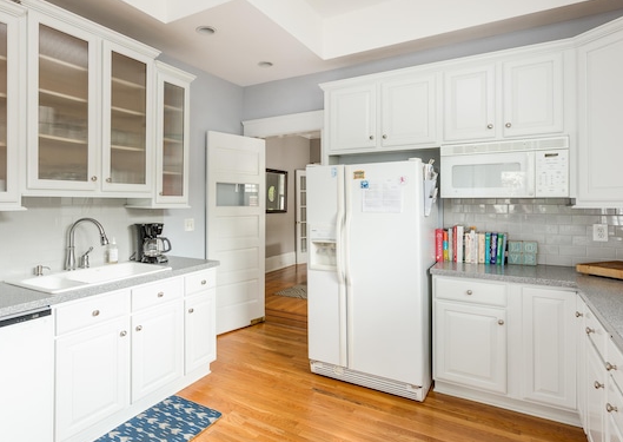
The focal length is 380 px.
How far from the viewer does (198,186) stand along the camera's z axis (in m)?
3.77

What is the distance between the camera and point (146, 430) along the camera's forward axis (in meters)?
2.29

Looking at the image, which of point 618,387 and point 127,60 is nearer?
point 618,387

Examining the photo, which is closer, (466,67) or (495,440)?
(495,440)

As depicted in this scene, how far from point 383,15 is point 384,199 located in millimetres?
1649

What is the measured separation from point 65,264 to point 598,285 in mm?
3365

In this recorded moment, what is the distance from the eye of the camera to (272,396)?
277 centimetres

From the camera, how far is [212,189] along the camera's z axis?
3.83 metres

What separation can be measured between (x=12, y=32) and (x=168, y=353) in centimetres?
217

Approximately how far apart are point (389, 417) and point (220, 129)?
3119 millimetres

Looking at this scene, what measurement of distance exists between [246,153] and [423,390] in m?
2.85

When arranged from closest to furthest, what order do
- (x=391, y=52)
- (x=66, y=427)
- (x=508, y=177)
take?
(x=66, y=427), (x=508, y=177), (x=391, y=52)

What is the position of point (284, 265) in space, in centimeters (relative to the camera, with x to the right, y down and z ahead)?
(-54, 86, 735)

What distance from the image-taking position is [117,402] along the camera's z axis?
2268 millimetres

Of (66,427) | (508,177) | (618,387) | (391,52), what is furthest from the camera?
(391,52)

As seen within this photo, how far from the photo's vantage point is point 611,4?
2637 mm

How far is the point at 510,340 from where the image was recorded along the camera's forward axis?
2597 millimetres

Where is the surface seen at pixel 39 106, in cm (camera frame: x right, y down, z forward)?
(-159, -67, 208)

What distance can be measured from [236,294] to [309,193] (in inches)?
65.2

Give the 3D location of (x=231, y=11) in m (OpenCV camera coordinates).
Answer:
(-0.56, -1.46, 2.54)

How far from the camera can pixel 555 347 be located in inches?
97.7

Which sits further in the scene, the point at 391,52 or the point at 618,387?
the point at 391,52

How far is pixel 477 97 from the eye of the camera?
9.35 feet
